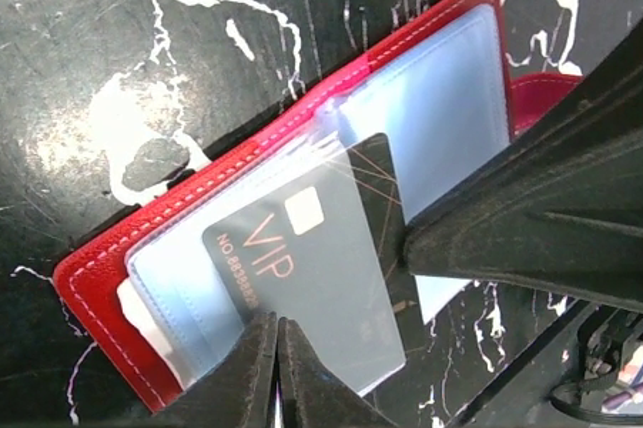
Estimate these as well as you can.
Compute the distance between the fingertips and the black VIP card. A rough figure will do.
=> That's about 2 cm.
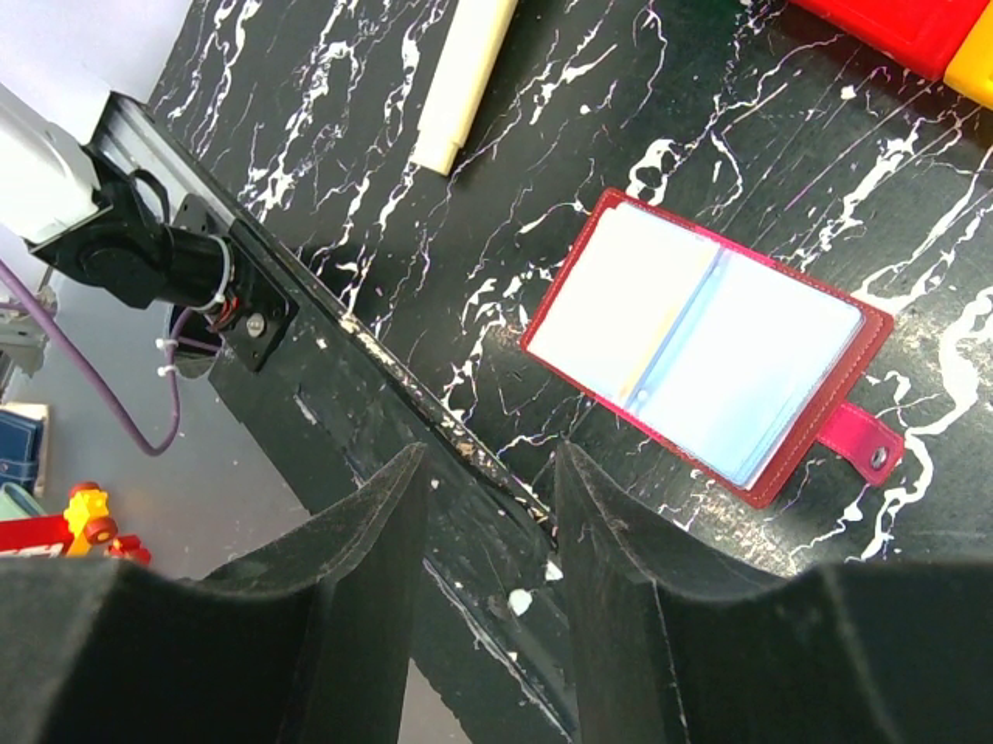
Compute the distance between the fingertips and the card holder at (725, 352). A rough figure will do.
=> That's about 19 cm.
